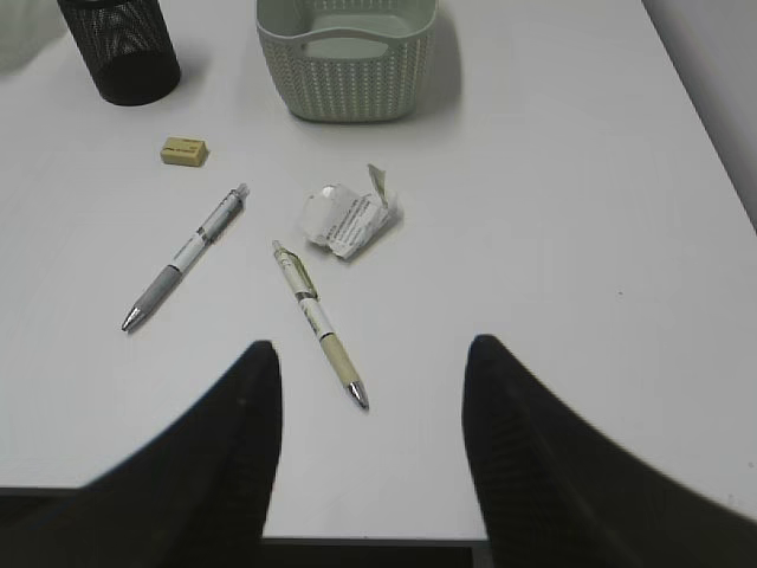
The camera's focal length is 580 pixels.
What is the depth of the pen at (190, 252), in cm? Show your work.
True span ≈ 14.5 cm
Opposite edges: (123, 330), (246, 188)
Apparent span = sqrt((246 - 123)^2 + (330 - 188)^2) = 188 px
Depth = focal length * true span / apparent span = 580 * 14.5 / 188 = 44.7 cm
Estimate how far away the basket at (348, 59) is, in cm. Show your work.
True span ≈ 13.4 cm
Opposite edges: (266, 60), (429, 60)
Apparent span = 429 - 266 = 163 px
Depth = focal length * true span / apparent span = 580 * 13.4 / 163 = 47.7 cm
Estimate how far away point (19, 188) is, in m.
0.475
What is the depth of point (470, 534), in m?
0.311
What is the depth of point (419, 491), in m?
0.324
